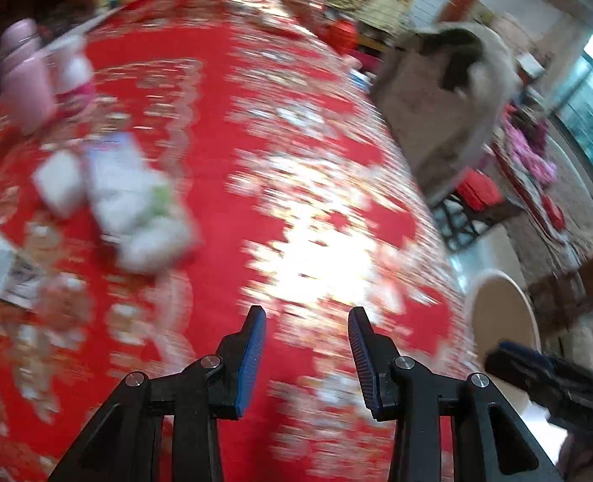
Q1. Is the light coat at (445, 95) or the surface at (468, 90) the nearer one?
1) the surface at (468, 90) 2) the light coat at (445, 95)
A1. 1) the surface at (468, 90)

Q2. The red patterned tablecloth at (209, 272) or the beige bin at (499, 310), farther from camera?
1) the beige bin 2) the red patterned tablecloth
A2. 1) the beige bin

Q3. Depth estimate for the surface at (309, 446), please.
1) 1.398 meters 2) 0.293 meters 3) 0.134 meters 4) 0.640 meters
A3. 3) 0.134 meters

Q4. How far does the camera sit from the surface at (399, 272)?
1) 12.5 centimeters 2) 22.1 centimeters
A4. 2) 22.1 centimeters

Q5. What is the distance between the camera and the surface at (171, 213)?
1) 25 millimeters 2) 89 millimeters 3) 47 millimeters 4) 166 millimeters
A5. 4) 166 millimeters

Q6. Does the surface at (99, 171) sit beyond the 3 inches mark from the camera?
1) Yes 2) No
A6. 1) Yes

